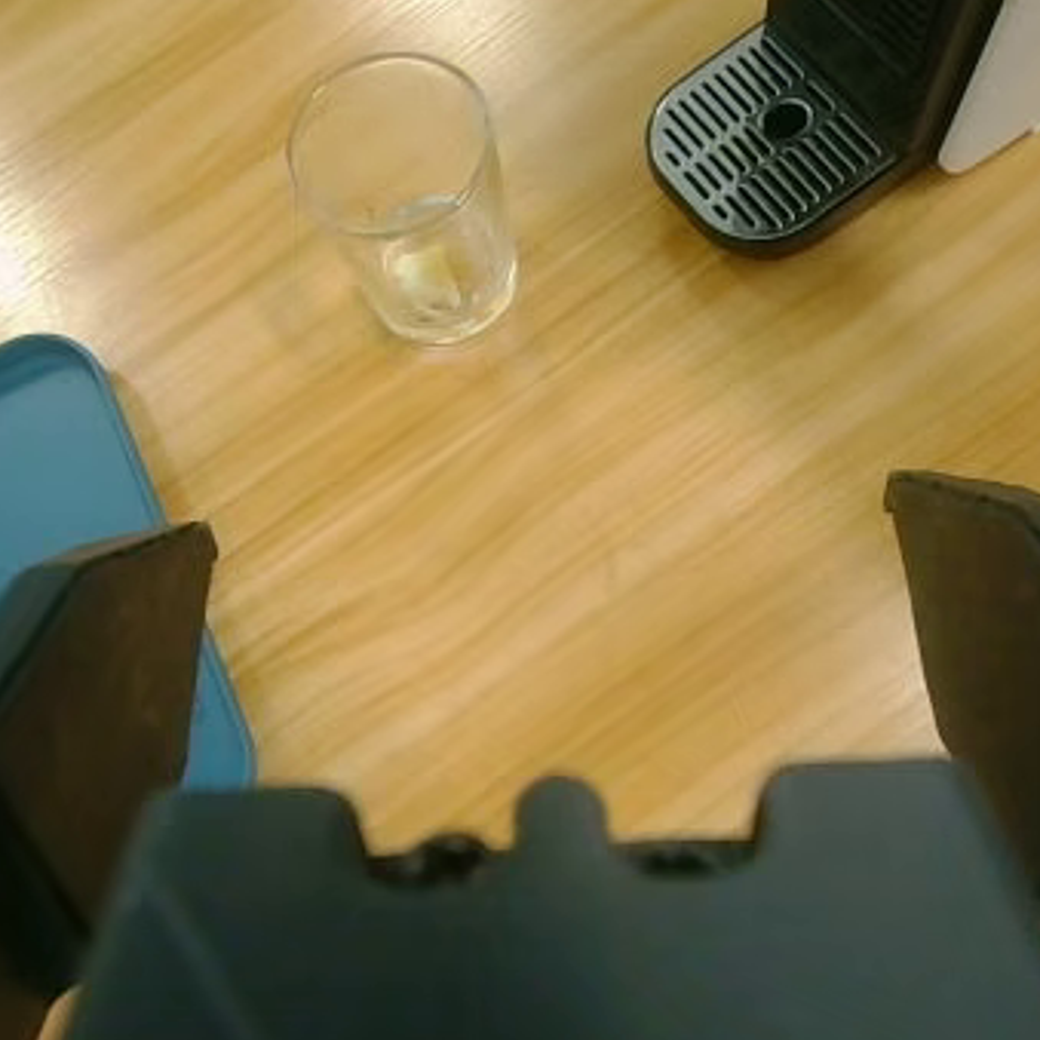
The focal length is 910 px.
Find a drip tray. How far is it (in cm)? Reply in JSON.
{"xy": [762, 148], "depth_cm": 35.9}
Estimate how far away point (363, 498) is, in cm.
37.3
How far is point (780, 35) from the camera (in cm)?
36.5
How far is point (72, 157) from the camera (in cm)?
42.3
